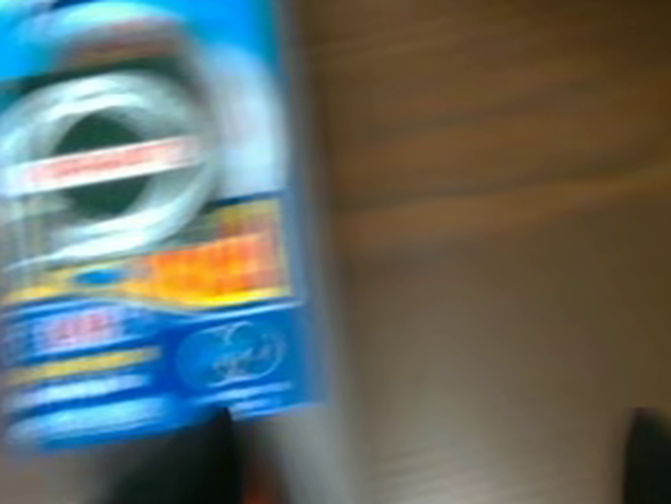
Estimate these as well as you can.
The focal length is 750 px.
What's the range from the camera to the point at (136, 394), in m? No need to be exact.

0.27

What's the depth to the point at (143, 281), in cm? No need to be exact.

27

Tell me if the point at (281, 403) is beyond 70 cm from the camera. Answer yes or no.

No

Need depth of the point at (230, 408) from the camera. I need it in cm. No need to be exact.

27

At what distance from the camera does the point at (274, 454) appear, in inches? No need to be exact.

12

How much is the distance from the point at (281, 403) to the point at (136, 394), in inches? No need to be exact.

2

